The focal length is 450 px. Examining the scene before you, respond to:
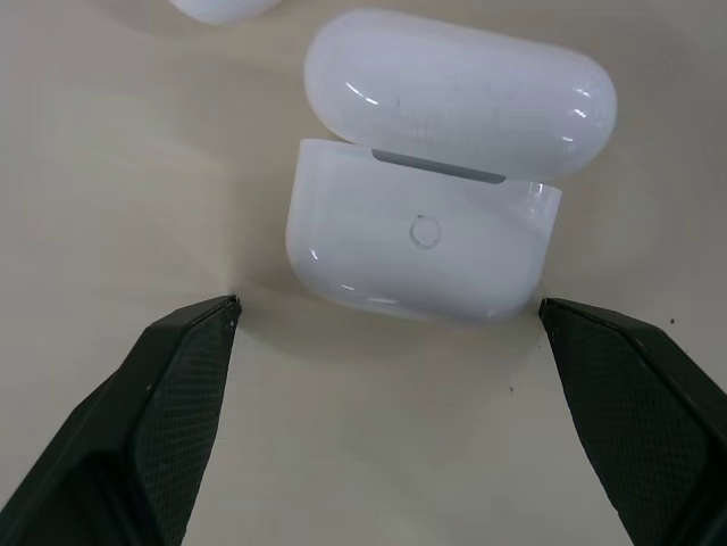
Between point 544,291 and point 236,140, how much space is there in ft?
0.254

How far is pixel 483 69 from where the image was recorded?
7.4 cm

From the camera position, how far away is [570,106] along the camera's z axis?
75 millimetres

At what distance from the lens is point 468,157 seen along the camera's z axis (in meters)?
0.080

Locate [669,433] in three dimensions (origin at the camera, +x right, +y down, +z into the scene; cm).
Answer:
(4.3, 2.2, 6.2)

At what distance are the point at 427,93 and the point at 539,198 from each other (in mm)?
29

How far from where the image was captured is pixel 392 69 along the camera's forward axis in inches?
2.92

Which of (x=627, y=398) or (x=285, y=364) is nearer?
(x=627, y=398)

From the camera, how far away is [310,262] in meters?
0.086

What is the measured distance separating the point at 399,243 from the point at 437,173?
15 mm

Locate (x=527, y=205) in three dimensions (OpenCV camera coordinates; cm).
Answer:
(3.1, -1.3, 8.4)

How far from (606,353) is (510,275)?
0.83 inches

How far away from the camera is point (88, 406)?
6.1 centimetres

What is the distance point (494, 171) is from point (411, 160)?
1.6cm

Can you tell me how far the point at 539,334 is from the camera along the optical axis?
0.101 metres

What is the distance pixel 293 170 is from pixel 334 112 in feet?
0.077

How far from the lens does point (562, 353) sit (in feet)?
0.304

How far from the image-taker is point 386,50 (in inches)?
2.92

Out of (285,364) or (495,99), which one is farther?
(285,364)

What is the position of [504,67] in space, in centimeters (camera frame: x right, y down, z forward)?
(2.4, -3.5, 7.5)
